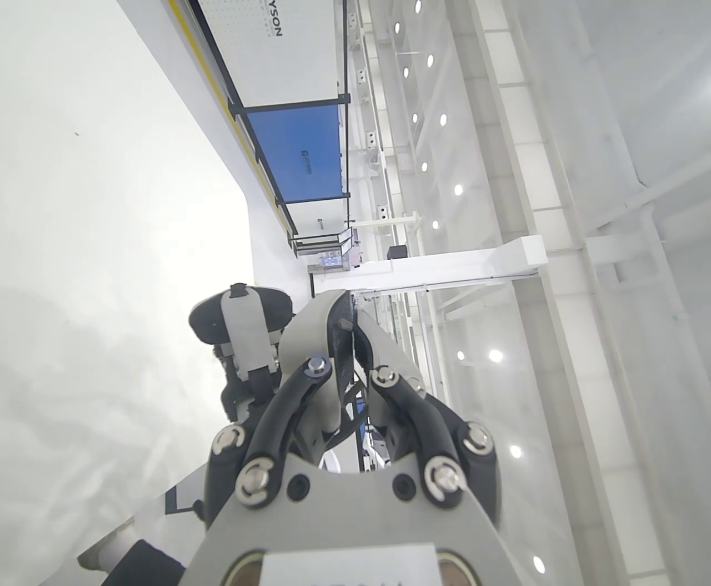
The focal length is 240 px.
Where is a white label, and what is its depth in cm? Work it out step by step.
Position in the image: (396, 564)
Edge pixels: (263, 564), (437, 564)
Size in pixels = 437 - 263 = 174 px
Physical size ≈ 3.4 cm
Distance from the camera = focal length × physical size / size in pixels = 240 × 3.4 / 174 = 4.7 cm
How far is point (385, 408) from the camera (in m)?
0.082
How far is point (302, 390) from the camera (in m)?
0.083
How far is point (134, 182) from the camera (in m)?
0.290
